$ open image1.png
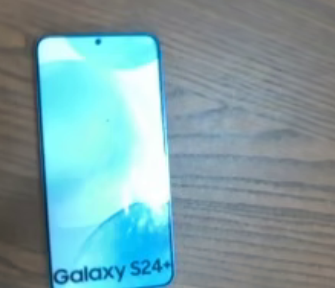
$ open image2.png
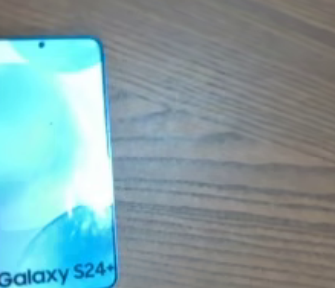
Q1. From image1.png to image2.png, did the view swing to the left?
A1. no

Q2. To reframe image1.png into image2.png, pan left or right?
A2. right

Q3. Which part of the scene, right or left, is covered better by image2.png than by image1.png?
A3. right

